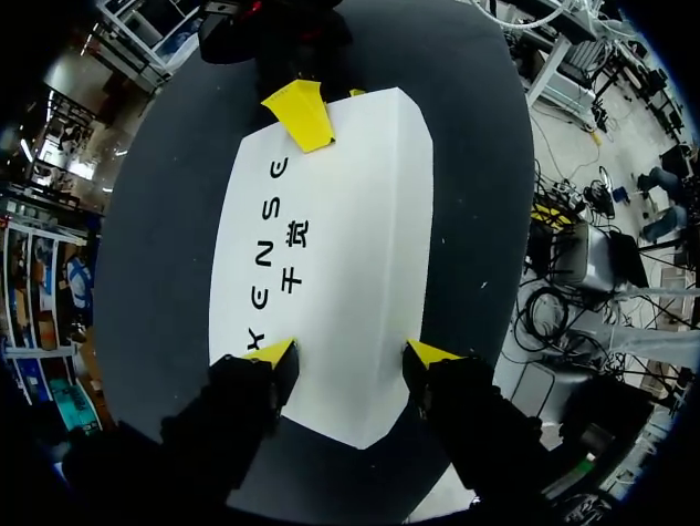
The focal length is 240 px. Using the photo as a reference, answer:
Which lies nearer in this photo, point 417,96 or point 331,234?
point 331,234

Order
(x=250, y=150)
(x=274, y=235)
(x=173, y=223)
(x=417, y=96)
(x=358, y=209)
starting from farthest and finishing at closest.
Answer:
(x=173, y=223) → (x=417, y=96) → (x=250, y=150) → (x=274, y=235) → (x=358, y=209)

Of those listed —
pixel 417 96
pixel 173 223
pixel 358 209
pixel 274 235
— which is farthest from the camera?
pixel 173 223

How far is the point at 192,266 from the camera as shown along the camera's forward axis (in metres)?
0.207

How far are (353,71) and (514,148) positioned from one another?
0.627ft

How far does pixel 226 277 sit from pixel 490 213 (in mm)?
211

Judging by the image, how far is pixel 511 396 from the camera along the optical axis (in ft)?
2.246

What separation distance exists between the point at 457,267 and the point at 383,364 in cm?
10.6

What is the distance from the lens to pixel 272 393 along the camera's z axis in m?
0.074

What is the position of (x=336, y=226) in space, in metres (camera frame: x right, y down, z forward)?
(-0.006, -0.017, 0.108)

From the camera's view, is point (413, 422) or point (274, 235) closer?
point (274, 235)

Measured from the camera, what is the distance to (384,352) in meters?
0.096

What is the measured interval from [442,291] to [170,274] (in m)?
0.283

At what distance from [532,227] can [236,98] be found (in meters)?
1.034

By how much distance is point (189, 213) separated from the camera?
8.44 inches

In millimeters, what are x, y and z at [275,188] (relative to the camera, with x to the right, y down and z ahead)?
(-45, -45, 133)

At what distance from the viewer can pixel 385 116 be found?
4.17 inches

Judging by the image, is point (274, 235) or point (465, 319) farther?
point (465, 319)

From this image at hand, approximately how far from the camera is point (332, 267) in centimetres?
10.7

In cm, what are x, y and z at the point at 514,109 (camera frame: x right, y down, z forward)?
(18.1, -16.8, 16.5)

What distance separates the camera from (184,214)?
216 mm

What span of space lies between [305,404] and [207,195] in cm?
22.3

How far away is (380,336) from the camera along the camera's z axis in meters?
0.094
